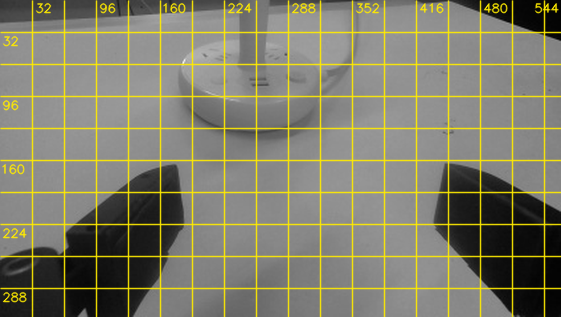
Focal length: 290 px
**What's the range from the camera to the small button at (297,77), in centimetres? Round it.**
23 cm

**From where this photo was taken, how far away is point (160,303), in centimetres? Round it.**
13 cm

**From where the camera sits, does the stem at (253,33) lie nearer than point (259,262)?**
No

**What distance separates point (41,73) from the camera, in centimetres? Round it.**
25 cm

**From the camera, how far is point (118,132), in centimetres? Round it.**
20 cm

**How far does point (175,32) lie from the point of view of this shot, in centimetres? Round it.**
34 cm

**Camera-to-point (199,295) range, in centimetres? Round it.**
13 cm

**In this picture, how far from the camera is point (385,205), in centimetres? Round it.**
18 cm

